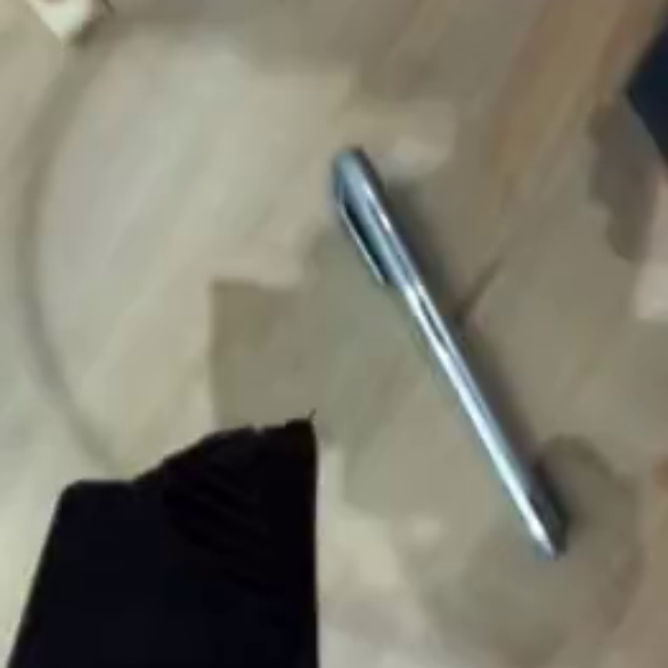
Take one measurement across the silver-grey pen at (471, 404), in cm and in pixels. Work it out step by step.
Physical size: about 14.0 cm
Opposite edges: (337, 155), (553, 555)
Size in the image = sqrt((553 - 337)^2 + (555 - 155)^2) = 455 px
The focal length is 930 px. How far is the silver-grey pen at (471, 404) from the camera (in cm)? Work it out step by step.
Depth = focal length * physical size / size in the image = 930 * 14.0 / 455 = 28.6 cm
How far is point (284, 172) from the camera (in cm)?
28.6
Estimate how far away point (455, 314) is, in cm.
28.9
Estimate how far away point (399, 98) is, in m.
0.279
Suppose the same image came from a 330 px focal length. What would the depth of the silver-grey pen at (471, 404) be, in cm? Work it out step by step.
Depth = focal length * physical size / size in the image = 330 * 14.0 / 455 = 10.2 cm
